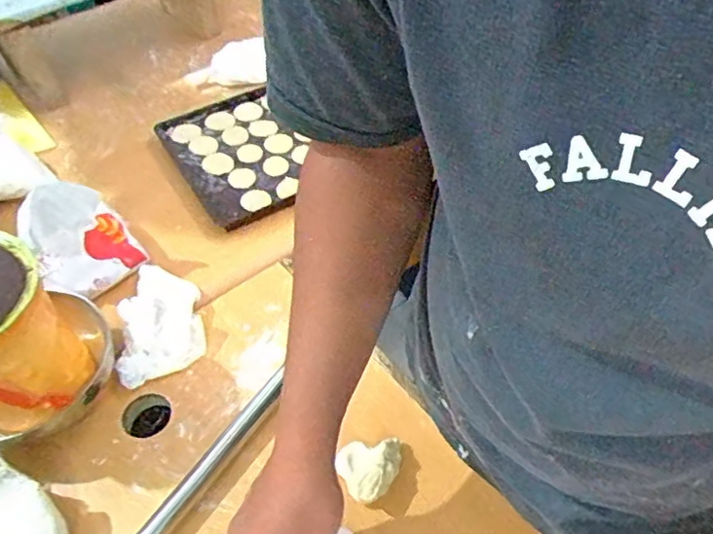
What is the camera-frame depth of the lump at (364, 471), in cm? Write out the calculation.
Opposite edges: (334, 463), (401, 463)
True span across the view ≈ 6.4 cm
Span in the image = 401 - 334 = 67 px
Focal length ≈ 590 px
Depth = focal length · true span / span in the image = 590 · 6.4 / 67 = 56.4 cm
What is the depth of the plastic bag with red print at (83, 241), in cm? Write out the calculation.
Opposite edges: (37, 187), (110, 288)
True span across the view ≈ 13.9 cm
Span in the image = √((110 - 37)² + (288 - 187)²) = 125 px
Depth = focal length · true span / span in the image = 590 · 13.9 / 125 = 65.6 cm
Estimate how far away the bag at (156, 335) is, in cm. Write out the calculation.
Opposite edges: (144, 264), (143, 385)
True span across the view ≈ 13.5 cm
Span in the image = √((144 - 143)² + (385 - 264)²) = 121 px
Depth = focal length · true span / span in the image = 590 · 13.5 / 121 = 65.8 cm
